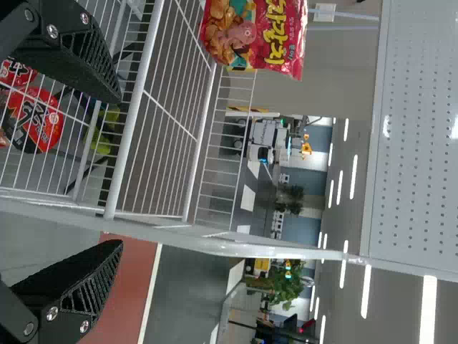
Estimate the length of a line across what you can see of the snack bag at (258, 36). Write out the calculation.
Physical span ~ 21.8 cm
Edge pixels: (199, 31), (305, 40)
Span in pixels = sqrt((305 - 199)**2 + (40 - 31)**2) = 106 px
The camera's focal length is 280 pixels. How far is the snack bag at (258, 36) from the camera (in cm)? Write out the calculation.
Depth = focal length * physical span / span in pixels = 280 * 21.8 / 106 = 57.6 cm
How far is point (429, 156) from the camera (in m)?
0.518
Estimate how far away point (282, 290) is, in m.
8.164
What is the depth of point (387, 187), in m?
0.520
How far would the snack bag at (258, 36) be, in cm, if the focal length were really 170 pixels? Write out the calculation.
Depth = focal length * physical span / span in pixels = 170 * 21.8 / 106 = 35.0 cm
